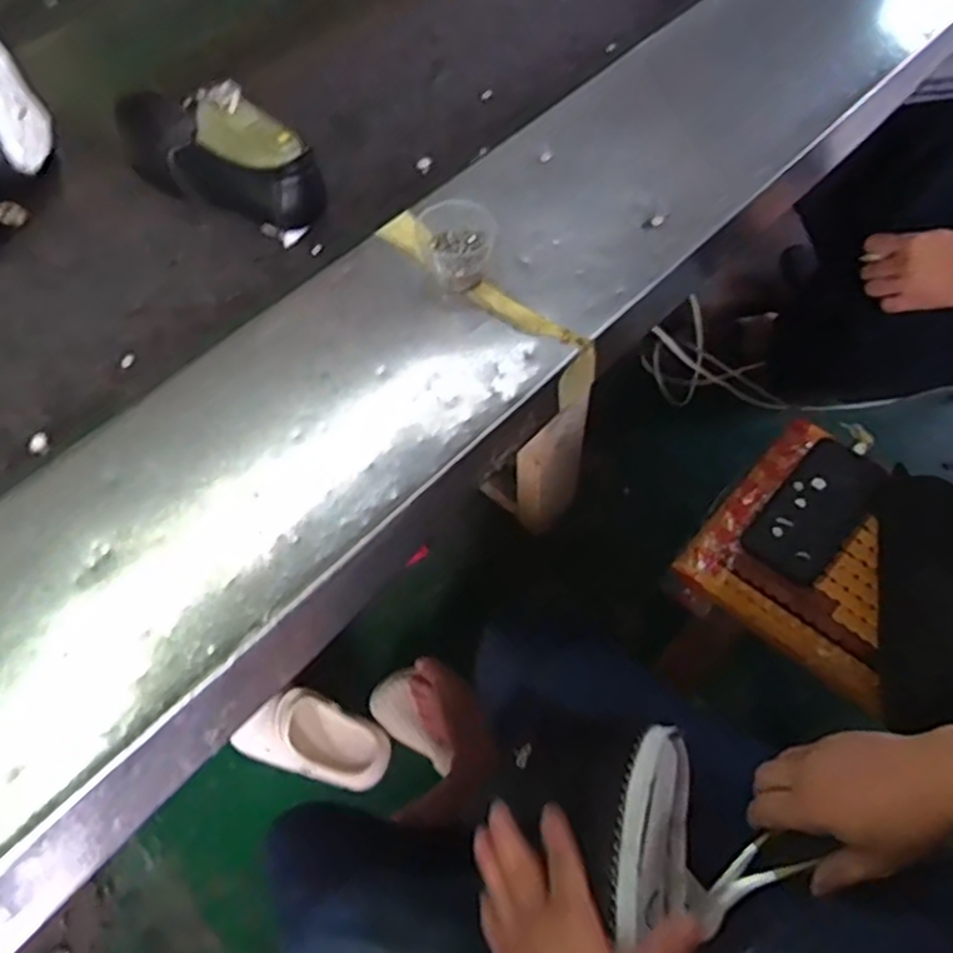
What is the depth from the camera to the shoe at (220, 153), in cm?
74.2
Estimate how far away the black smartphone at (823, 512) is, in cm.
78.8
